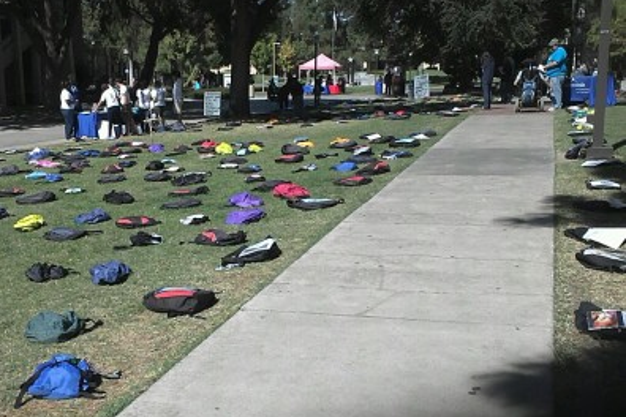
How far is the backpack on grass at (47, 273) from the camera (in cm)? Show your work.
Edge pixels: (25, 272), (69, 272)
Physical span: about 39.0 cm
Span in the image = 69 - 25 = 44 px
Focal length: about 810 px
Distance from the camera = focal length * physical span / span in the image = 810 * 39.0 / 44 = 718.0 cm
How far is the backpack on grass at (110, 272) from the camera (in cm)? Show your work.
Edge pixels: (90, 278), (131, 269)
Physical span: about 36.0 cm
Span in the image = sqrt((131 - 90)^2 + (278 - 269)^2) = 42 px
Distance from the camera = focal length * physical span / span in the image = 810 * 36.0 / 42 = 694.3 cm
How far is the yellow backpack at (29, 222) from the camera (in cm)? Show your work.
Edge pixels: (13, 226), (44, 219)
Physical span: about 37.9 cm
Span in the image = sqrt((44 - 13)^2 + (226 - 219)^2) = 32 px
Distance from the camera = focal length * physical span / span in the image = 810 * 37.9 / 32 = 959.3 cm
